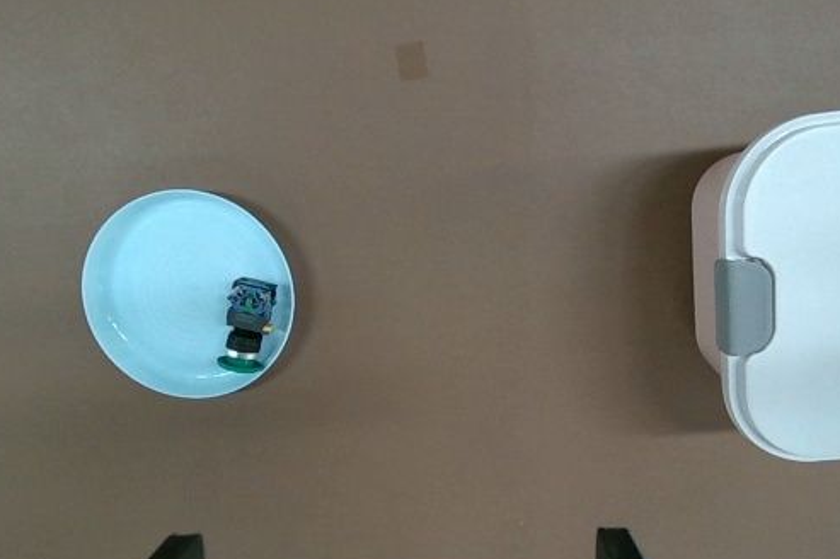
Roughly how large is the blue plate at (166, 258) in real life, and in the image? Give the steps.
True size ≈ 18.2 cm
Opposite edges: (82, 293), (292, 293)
Size in the image = 292 − 82 = 210 px
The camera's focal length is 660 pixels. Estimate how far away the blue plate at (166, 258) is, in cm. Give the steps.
Distance from the camera = focal length × true size / size in the image = 660 × 18.2 / 210 = 57.2 cm
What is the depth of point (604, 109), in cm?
55.6
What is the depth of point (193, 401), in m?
0.608
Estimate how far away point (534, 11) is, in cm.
54.1
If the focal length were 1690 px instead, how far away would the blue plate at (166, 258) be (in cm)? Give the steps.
Distance from the camera = focal length × true size / size in the image = 1690 × 18.2 / 210 = 146.5 cm
